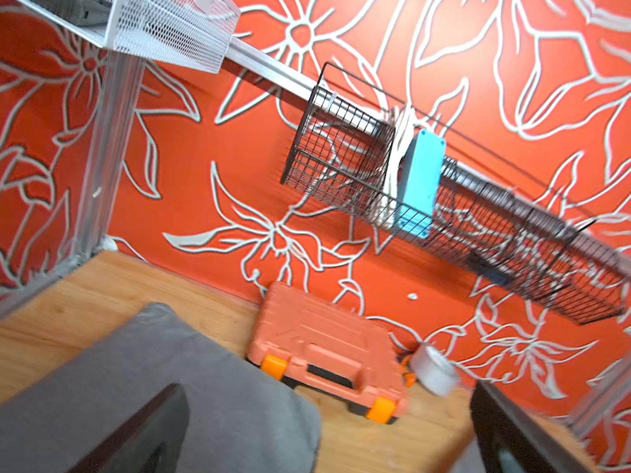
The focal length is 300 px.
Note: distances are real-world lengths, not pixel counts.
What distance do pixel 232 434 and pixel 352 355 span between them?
0.225 m

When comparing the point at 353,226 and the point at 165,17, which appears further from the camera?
the point at 353,226

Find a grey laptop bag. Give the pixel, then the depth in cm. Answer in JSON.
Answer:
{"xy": [218, 410], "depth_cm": 35.9}

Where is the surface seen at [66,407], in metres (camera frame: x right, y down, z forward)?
(-0.251, 0.162, 0.308)

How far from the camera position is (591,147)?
544 millimetres

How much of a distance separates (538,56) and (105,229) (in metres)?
0.831

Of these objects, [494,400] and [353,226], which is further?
[353,226]

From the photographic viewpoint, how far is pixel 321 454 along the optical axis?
0.397 metres

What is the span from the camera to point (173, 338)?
415mm

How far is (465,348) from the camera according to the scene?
2.231 feet

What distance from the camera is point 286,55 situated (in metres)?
0.482

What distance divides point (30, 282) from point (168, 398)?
51.2 centimetres

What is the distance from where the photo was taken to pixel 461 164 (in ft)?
1.768

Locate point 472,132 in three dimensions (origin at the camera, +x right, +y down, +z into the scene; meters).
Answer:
(0.286, -0.177, 0.530)

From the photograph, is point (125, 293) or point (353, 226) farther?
point (353, 226)

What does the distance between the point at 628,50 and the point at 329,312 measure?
2.235 ft

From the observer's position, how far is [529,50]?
0.487 meters

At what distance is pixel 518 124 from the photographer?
0.527 m
